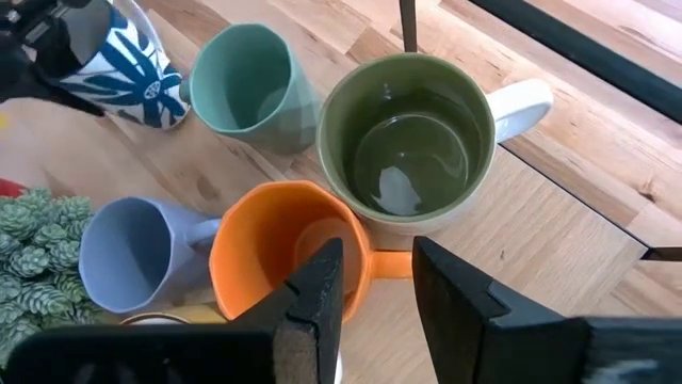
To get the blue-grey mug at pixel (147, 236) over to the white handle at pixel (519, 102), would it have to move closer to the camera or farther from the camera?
Closer.
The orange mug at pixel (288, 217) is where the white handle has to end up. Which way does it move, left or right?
Left.
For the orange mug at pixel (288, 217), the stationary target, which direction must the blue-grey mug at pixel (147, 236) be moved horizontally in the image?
Right.
